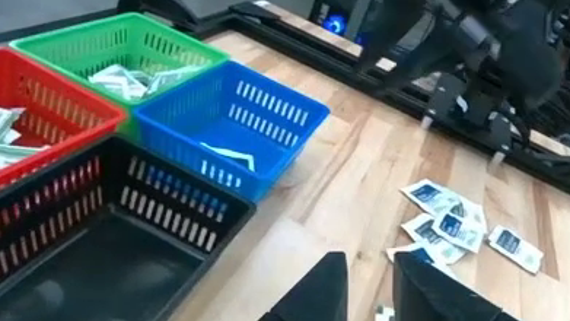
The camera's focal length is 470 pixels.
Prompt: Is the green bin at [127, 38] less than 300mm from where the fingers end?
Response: no

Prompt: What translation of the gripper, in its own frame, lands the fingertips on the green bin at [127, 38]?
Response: 212mm left, then 41mm up, then 392mm forward

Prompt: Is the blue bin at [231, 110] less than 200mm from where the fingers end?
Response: no

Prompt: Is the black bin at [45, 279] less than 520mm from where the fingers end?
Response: yes

